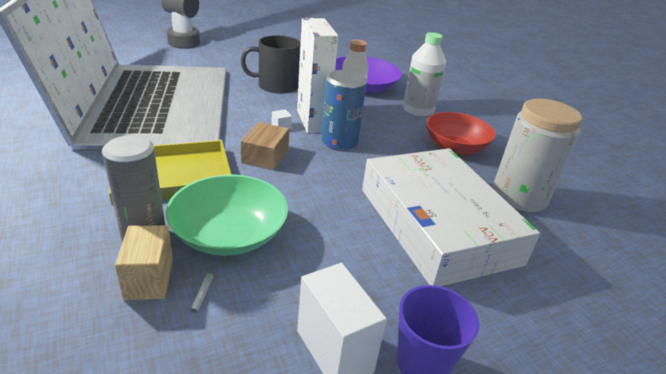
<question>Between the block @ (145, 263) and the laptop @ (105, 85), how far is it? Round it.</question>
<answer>~0.55 metres</answer>
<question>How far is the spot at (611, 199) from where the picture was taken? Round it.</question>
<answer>Its depth is about 0.77 metres.</answer>
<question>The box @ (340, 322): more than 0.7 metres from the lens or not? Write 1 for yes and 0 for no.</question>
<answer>0</answer>
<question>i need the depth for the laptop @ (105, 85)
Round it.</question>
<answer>Roughly 0.90 metres.</answer>
